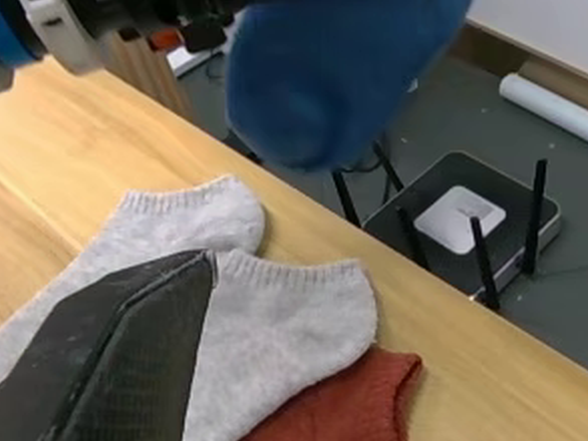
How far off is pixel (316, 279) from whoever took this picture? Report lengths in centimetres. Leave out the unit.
39.3
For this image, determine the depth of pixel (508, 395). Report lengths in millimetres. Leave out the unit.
329
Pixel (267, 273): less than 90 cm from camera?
yes
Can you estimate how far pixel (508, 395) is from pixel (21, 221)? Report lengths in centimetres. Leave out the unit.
30.7
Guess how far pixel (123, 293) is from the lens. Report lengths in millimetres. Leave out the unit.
83
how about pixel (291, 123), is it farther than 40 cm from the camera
no
